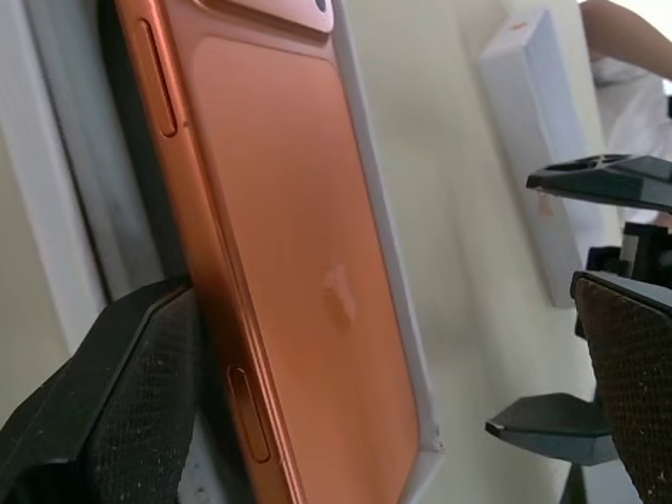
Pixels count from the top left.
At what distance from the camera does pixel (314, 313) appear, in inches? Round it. ~4 in
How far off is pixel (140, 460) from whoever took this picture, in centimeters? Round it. ~7 cm
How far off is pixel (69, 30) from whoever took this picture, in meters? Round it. ~0.10 m
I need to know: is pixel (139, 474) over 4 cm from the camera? Yep
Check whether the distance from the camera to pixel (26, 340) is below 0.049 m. Nope
